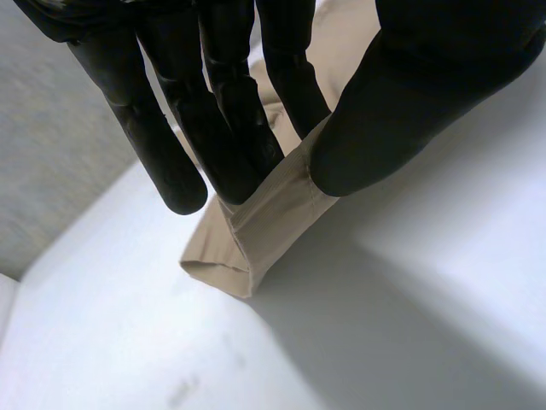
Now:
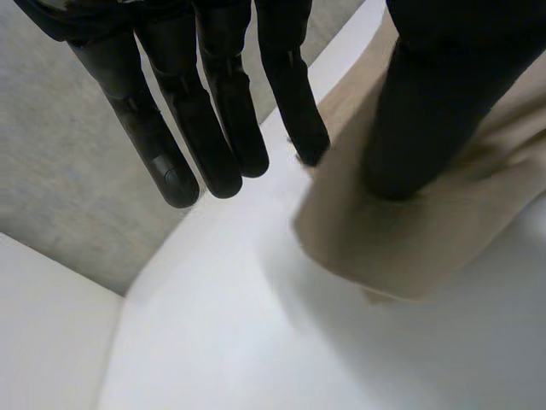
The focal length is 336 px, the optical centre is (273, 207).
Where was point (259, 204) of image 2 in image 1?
[135, 215]
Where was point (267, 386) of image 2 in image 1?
[117, 317]
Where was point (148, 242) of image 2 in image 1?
[45, 235]
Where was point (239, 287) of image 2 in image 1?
[112, 269]
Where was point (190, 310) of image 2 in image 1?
[79, 286]
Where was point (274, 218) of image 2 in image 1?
[141, 226]
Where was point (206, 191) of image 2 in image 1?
[101, 196]
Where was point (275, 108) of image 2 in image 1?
hidden
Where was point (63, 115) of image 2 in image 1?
out of view
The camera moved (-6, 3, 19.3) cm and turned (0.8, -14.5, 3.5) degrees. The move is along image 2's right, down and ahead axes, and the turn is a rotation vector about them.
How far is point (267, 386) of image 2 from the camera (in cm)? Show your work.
Same point in image 1: (117, 317)
Lens distortion: small
With the camera's turn undone = (117, 317) rotated by (-0.8, 14.5, -3.5) degrees = (217, 320)
Parallax in y = 320 - 386 = -66 px
Pixels from centre = 320 - 207 = 113 px
Depth = (focal length × move down - pixels from centre × move ahead) / parallax = (336 × 3 - 113 × 19.3) / (-66) = (1008 - 2180.9) / (-66) = -1172.9 / (-66) = 17.8 cm
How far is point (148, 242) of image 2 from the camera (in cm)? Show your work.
Same point in image 1: (45, 235)
Lens distortion: small
With the camera's turn undone = (45, 235) rotated by (-0.8, 14.5, -3.5) degrees = (155, 246)
Parallax in x = 155 - 148 = 7 px, too small to triangulate
Estimated depth ≈ 57.7 cm
